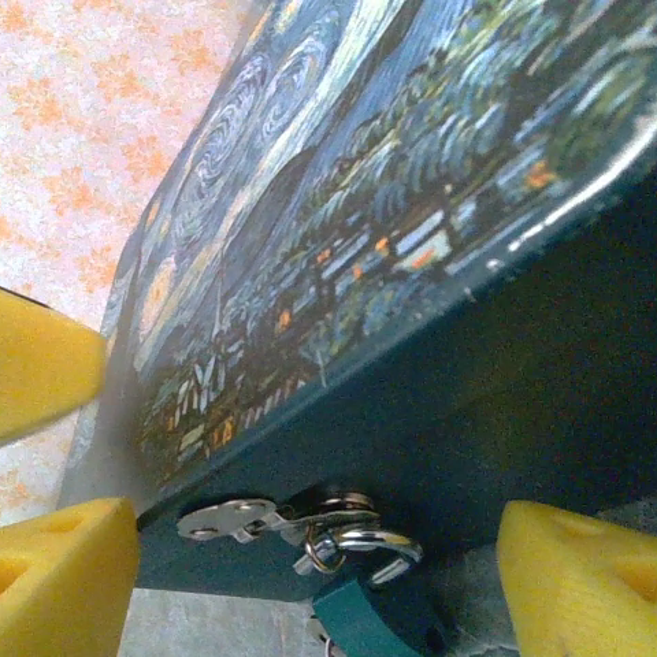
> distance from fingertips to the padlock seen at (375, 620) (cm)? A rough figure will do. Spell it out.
Four centimetres.
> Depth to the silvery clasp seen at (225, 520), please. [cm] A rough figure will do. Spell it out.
Nine centimetres.
